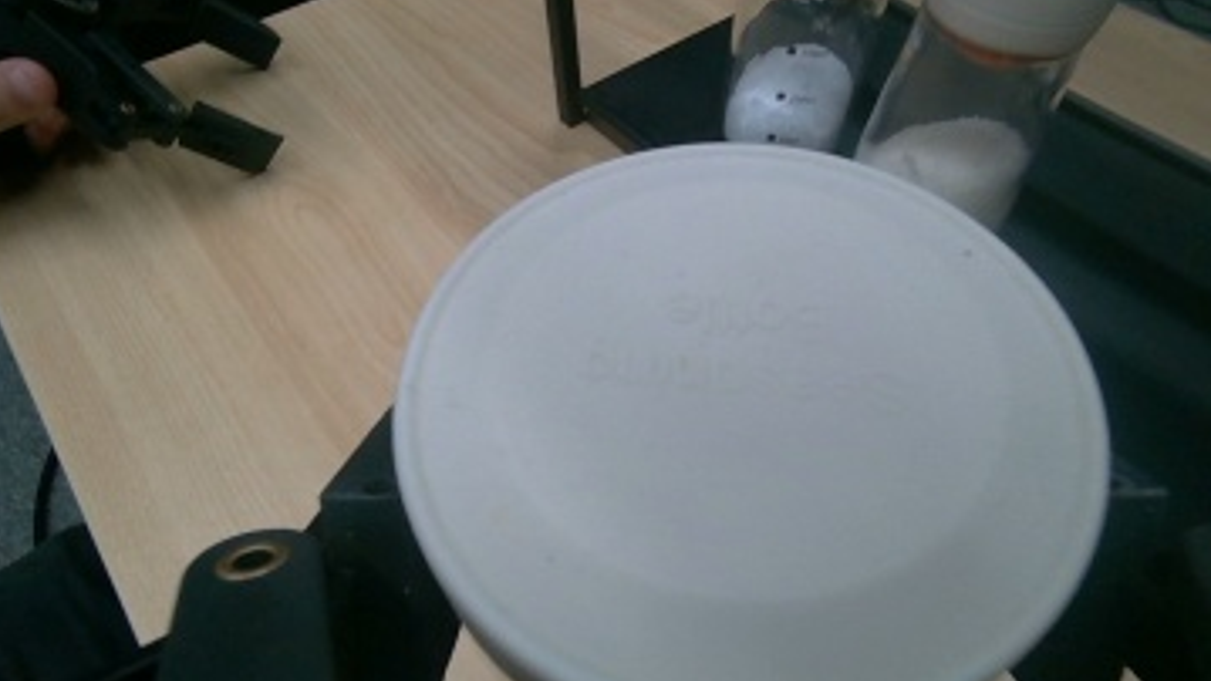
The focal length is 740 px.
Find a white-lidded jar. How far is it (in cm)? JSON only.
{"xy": [1017, 11], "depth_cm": 20.7}
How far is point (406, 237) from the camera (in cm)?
33.1
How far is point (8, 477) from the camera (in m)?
1.011
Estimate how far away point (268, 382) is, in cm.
28.4
